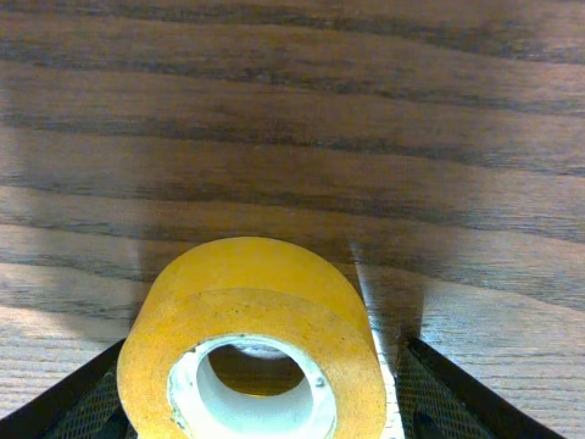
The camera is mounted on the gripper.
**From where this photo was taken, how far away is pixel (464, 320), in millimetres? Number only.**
92

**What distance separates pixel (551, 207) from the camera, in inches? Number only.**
3.2

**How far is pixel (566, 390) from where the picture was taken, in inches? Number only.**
4.0

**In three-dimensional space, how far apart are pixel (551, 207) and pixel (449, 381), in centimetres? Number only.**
3.9

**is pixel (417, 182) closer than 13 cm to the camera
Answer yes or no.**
Yes.

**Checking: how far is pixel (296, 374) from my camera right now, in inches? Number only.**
3.7

